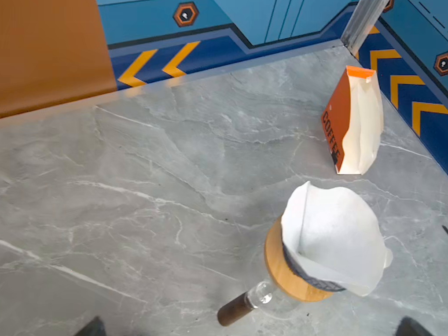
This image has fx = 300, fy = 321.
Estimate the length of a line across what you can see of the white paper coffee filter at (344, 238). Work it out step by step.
Actual size ≈ 11.1 cm
Edge pixels: (282, 215), (392, 256)
Size in pixels = √((392 − 282)² + (256 − 215)²) = 117 px
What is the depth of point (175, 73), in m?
0.603
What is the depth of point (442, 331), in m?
0.464
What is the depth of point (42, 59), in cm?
44.7
